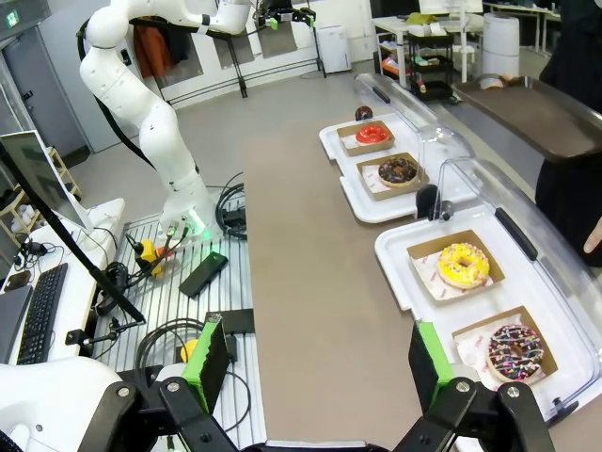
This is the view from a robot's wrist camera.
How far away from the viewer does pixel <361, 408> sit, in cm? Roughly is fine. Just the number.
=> 46
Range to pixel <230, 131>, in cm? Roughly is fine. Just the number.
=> 320
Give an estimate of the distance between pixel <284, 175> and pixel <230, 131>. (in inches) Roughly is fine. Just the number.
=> 99
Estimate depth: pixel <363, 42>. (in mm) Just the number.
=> 3931
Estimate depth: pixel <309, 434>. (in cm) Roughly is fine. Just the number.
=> 44
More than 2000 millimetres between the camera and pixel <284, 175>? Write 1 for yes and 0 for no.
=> 0
